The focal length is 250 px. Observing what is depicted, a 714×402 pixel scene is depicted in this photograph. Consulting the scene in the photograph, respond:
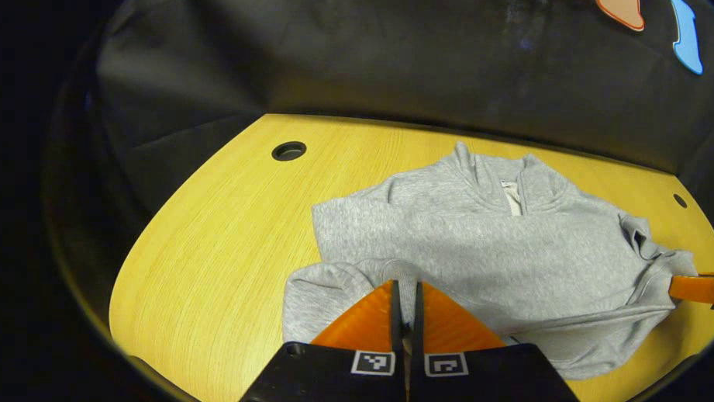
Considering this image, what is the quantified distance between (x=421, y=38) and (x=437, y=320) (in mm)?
351

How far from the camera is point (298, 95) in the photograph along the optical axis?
1.272ft

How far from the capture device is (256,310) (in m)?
0.186

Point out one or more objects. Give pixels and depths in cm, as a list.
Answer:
- yellow worktop (218,241): 24.2 cm

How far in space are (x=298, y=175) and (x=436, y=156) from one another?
7.43 inches

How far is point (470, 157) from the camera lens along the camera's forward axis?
0.289 m

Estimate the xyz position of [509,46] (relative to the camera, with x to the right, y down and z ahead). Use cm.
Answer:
(19.2, -23.7, 22.3)

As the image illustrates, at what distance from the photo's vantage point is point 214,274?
21.2cm

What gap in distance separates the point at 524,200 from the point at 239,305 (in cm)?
31.2

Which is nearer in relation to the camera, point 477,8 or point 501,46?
point 477,8

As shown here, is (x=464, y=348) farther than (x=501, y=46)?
No

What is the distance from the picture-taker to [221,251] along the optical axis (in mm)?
233

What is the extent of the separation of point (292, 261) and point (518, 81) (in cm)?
38.2

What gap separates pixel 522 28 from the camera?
194 millimetres

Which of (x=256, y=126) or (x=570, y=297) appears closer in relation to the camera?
(x=570, y=297)

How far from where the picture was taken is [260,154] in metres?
0.356

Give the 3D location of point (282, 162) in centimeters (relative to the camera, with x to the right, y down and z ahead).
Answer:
(-10.7, -5.9, 33.7)

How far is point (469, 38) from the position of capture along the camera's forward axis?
0.776ft
